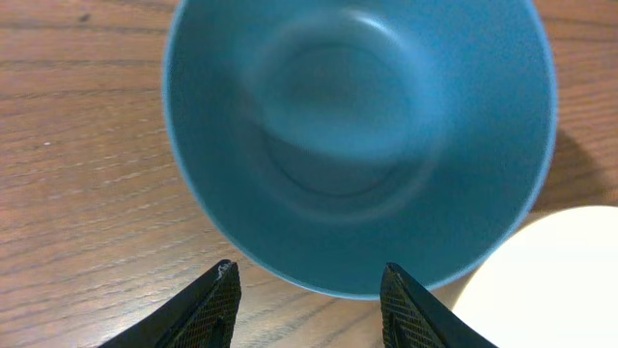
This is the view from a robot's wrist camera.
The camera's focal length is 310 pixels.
**depth from camera for the spot at pixel (510, 153)
Report lengths in inches. Use a full sentence.**
The z-distance from the camera to the spot at pixel (510, 153) is 5.8 inches.

**depth from camera for the spot at pixel (89, 197)
Report lengths in inches. Use a full sentence.**
The z-distance from the camera to the spot at pixel (89, 197) is 6.6 inches.

**depth from camera for the spot at pixel (344, 188)
Report lengths in inches. Use a full sentence.**
The z-distance from the camera to the spot at pixel (344, 188) is 7.5 inches.

**depth from camera for the spot at pixel (614, 164)
Report lengths in inches. Use a full sentence.**
The z-distance from the camera to the spot at pixel (614, 164) is 8.8 inches.

**depth from camera for the spot at pixel (325, 308)
Report lengths in inches. Use a full sentence.**
The z-distance from the camera to the spot at pixel (325, 308) is 7.4 inches.

**depth from camera for the spot at pixel (80, 51)
Report lengths in inches. Use a full sentence.**
The z-distance from the camera to the spot at pixel (80, 51) is 6.6 inches.

**what's the real distance the spot at pixel (26, 150) to the spot at pixel (80, 51)
Report lengths in inches. Use a full sentence.**
The Euclidean distance from the spot at pixel (26, 150) to the spot at pixel (80, 51) measures 2.3 inches.

